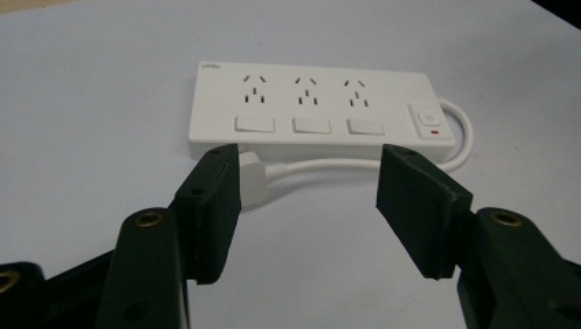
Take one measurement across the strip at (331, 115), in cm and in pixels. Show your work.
Actual span ~ 20.4 cm
Endpoints: (192, 109), (445, 121)
Span in pixels = sqrt((445 - 192)**2 + (121 - 109)**2) = 253 px
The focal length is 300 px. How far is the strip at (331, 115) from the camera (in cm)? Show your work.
Depth = focal length * actual span / span in pixels = 300 * 20.4 / 253 = 24.2 cm
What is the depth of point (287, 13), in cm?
34.0
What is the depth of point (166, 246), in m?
0.063
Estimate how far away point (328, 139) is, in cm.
22.3
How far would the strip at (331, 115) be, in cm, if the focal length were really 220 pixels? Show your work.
Depth = focal length * actual span / span in pixels = 220 * 20.4 / 253 = 17.7 cm
